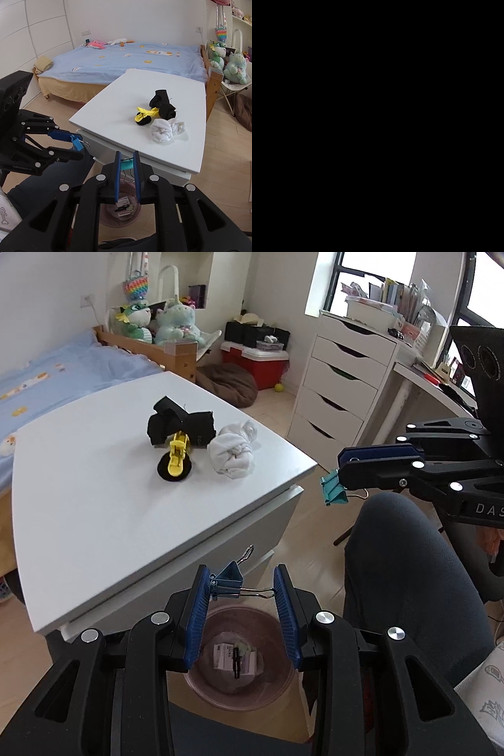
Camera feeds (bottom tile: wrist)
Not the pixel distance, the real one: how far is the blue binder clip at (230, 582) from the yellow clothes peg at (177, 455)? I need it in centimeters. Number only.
15.2
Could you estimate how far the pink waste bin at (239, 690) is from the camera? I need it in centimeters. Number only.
43.4
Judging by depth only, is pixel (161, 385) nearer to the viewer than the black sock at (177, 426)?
nope
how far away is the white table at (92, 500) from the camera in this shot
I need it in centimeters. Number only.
19.7
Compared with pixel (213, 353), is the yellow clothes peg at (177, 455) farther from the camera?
nope
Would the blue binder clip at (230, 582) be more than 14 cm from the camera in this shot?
nope
